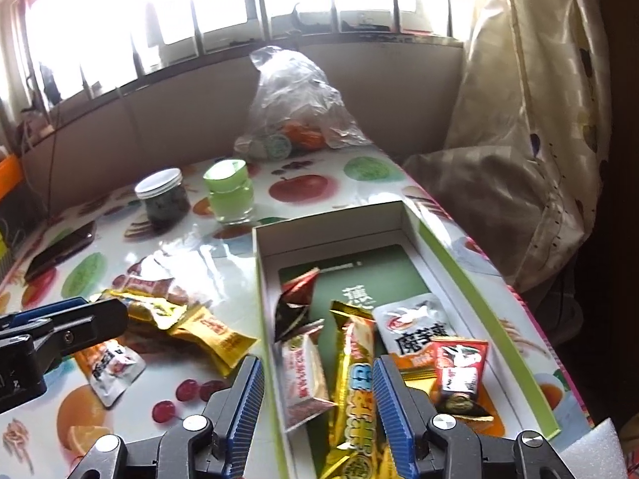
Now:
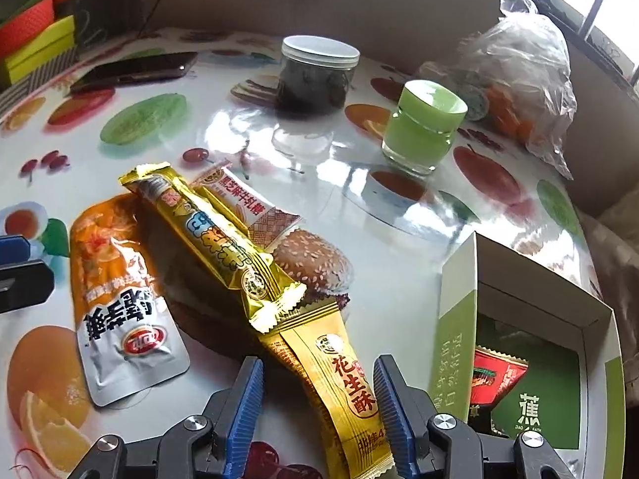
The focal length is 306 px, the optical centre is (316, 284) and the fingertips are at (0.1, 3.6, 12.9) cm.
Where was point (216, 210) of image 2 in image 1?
[133, 294]
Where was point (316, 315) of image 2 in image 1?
[193, 312]
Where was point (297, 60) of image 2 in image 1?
[148, 197]
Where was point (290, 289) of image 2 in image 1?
[178, 308]
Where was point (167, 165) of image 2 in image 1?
[104, 289]
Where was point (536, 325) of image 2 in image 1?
[352, 248]
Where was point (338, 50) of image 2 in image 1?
[166, 177]
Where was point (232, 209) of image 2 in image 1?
[141, 290]
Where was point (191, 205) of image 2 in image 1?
[122, 297]
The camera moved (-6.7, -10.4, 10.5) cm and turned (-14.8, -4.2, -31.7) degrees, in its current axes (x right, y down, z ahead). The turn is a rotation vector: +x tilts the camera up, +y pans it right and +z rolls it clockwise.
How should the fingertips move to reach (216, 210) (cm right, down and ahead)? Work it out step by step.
Match in image 1: (133, 294)
Lens distortion: too large to triangulate
Depth by eye: about 15.3 cm
Right of the camera: about -5.3 cm
Down from the camera: about -3.9 cm
From the fingertips = (right, down, depth) - fingertips = (-5.3, -3.9, 15.3) - (0.1, 3.6, 12.9) = (-5.4, -7.5, 2.4) cm
Between the fingers? no
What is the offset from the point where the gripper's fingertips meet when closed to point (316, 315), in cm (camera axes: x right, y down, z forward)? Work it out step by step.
Match in image 1: (193, 312)
Lens distortion: small
Corrected for the turn = (193, 312) rotated by (14.8, 4.2, 31.7) degrees = (239, 173)
Disparity in y = 173 - 315 = -142 px
Pixels from centre = 173 - 284 = -111 px
Depth = (focal length * move down - pixels from centre * move ahead) / disparity = (306 * (-10.4) - (-111) * 10.5) / (-142) = (-3182.4 - (-1165.5)) / (-142) = -2016.9 / (-142) = 14.2 cm
Right of the camera = (x - centre x) * depth / focal length = (316 - 316) * 14.2 / 306 = 0.0 cm
Down from the camera = (y - centre y) * depth / focal length = (315 - 284) * 14.2 / 306 = 1.4 cm
From the fingertips = (right, down, depth) - fingertips = (0.0, 1.4, 14.2) - (0.1, 3.6, 12.9) = (-0.1, -2.2, 1.3) cm
Between the fingers? no
